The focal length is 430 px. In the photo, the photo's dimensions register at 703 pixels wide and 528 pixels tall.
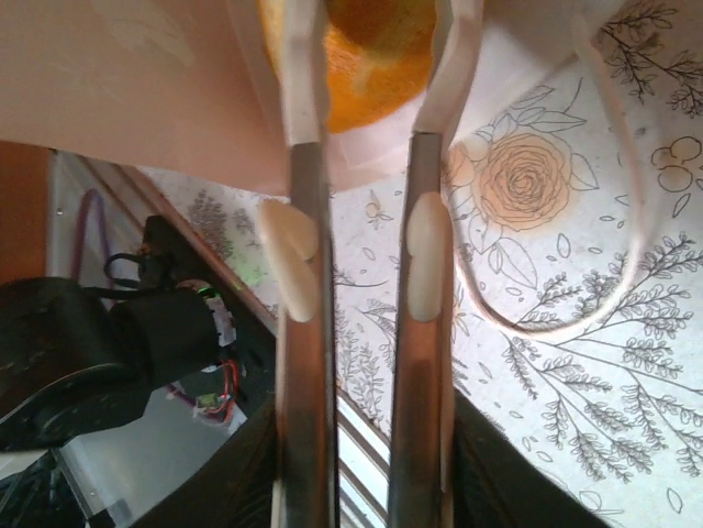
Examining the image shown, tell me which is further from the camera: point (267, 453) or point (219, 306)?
point (219, 306)

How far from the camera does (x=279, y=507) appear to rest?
75 mm

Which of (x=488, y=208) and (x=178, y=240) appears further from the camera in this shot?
(x=178, y=240)

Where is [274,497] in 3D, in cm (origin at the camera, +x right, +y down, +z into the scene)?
(-1.4, 4.2, 7.7)

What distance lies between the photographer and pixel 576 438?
18.1cm

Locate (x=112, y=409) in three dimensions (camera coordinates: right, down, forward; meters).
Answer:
(-0.134, 0.079, 0.236)

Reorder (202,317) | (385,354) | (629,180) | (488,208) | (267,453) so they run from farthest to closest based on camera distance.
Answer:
(202,317) > (385,354) > (488,208) > (629,180) > (267,453)

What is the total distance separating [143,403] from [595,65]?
0.282m

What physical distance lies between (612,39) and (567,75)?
0.017m

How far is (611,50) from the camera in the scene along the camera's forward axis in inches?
5.78

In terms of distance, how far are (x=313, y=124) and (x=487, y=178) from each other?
0.113 metres

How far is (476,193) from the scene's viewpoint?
0.187 meters

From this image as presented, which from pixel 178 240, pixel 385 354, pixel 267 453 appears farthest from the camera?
pixel 178 240

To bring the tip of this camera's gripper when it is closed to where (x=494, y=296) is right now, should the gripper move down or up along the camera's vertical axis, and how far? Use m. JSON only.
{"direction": "up", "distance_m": 0.019}

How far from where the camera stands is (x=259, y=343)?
0.955 feet

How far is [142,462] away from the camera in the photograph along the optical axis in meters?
0.483

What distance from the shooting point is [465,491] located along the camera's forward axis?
0.070m

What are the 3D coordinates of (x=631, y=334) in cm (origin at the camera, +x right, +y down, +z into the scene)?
(10.5, 2.5, 16.0)

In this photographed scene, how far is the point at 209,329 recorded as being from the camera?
0.290 metres

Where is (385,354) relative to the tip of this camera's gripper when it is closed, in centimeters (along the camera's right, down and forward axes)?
(1.6, 1.6, 14.2)

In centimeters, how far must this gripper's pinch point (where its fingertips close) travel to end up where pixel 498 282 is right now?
11.5

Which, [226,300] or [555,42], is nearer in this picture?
[555,42]

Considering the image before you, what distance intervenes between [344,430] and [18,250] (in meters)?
0.496

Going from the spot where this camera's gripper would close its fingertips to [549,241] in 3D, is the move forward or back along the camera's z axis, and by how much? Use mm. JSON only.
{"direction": "forward", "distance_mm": 76}

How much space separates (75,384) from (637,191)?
0.850 ft

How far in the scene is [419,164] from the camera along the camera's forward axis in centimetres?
8.3

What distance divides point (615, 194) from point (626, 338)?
0.180ft
